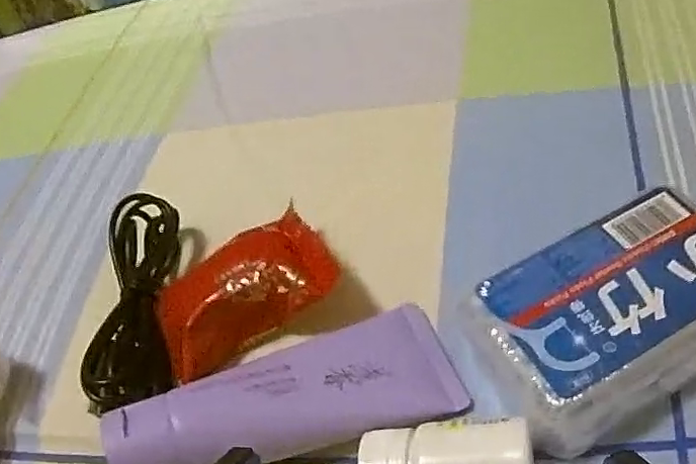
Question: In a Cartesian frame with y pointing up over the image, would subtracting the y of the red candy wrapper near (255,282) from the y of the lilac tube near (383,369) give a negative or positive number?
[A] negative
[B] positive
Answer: [A]

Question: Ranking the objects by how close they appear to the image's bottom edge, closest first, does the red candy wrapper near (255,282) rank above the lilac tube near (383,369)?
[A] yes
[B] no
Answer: [B]

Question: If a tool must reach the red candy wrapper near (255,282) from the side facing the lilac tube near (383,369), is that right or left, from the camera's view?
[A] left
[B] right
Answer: [B]

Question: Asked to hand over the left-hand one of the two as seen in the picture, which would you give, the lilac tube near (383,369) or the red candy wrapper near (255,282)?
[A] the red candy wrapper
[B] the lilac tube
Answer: [A]

